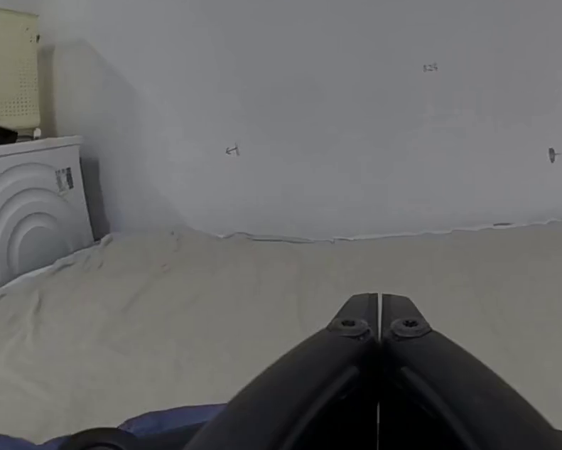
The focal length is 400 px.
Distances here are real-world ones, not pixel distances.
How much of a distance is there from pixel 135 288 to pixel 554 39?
1.255m

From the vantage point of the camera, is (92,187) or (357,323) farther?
(92,187)

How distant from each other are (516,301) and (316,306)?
1.134ft

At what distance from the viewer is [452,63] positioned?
97.5 centimetres

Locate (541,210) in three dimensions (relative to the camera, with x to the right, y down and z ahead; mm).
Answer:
(735, -10, 1001)

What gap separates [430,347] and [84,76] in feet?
5.603

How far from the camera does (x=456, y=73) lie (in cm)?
98.0

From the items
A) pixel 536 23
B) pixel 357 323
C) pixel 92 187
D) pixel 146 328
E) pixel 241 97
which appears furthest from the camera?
pixel 92 187

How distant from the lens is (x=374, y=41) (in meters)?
1.035

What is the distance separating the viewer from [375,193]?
1.158 m

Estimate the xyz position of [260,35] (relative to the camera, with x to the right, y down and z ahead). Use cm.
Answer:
(-8.2, -57.0, 115.0)

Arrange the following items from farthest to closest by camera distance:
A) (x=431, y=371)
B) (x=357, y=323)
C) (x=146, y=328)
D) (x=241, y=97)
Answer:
1. (x=241, y=97)
2. (x=146, y=328)
3. (x=357, y=323)
4. (x=431, y=371)

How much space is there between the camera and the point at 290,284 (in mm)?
841

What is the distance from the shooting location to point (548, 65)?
0.880 metres

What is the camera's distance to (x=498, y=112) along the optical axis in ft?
3.183

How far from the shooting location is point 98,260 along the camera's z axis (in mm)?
1080

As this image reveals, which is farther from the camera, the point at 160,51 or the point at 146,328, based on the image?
the point at 160,51

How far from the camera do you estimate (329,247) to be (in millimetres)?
1061

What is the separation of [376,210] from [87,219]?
1.041 metres

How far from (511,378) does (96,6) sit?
171.4 centimetres

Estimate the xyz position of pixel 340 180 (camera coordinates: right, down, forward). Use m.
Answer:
(0.175, -0.131, 1.185)

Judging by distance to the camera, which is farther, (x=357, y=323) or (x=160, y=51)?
(x=160, y=51)

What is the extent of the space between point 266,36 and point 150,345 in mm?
922
